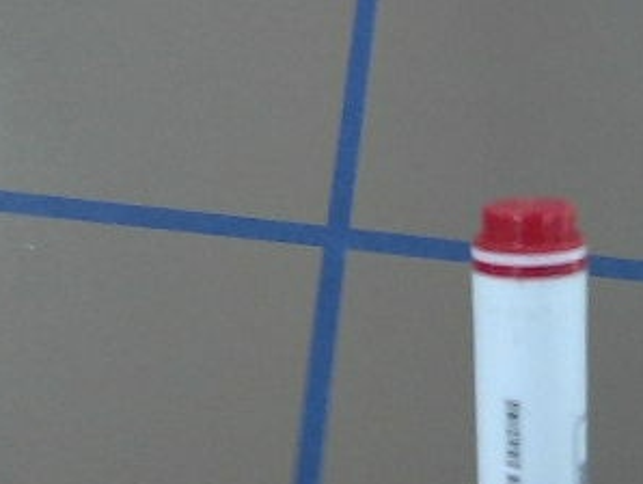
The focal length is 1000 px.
Which is closest to the camera between the spot at (14, 117) and the spot at (223, 446)?
spot at (223, 446)
what depth is the spot at (406, 89) at
Give it in centimetres. Just the number.
46.3
Work out how far the spot at (290, 59) is from the camera's viewpoint. Give it in centimetres. Just the number.
47.2
camera to the spot at (70, 163) distance pls
Give it in centimetres. Just the number.
45.4
Which is at a greater distance from the camera, the spot at (393, 353) or the spot at (497, 329)?
spot at (393, 353)
What is the direct line distance between the spot at (70, 163) and the spot at (223, 446)? Give it in centimetres. Just the number.
14.3
I want to know how far the spot at (393, 353) is from the spot at (497, 329). Give it in centimetres. Just the number.
27.4
